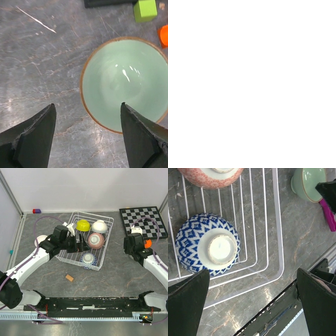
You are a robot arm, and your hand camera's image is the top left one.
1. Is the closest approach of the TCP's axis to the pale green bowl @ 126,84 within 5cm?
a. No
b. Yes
a
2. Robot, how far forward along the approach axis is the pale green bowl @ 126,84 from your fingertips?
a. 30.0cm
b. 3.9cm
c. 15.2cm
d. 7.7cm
d
